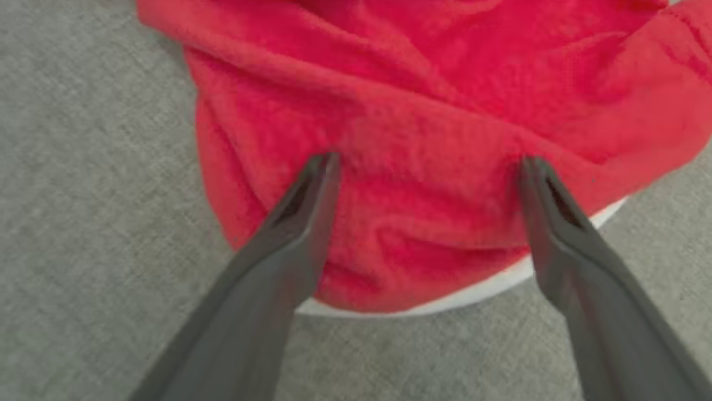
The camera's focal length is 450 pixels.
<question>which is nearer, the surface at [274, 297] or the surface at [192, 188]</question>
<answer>The surface at [274, 297] is closer to the camera.</answer>
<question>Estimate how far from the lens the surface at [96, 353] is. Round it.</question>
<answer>Depth: 0.10 m.</answer>
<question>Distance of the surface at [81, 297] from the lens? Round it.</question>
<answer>Roughly 0.10 m from the viewpoint.</answer>
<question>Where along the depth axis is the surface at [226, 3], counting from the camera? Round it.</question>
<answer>0.10 m.</answer>
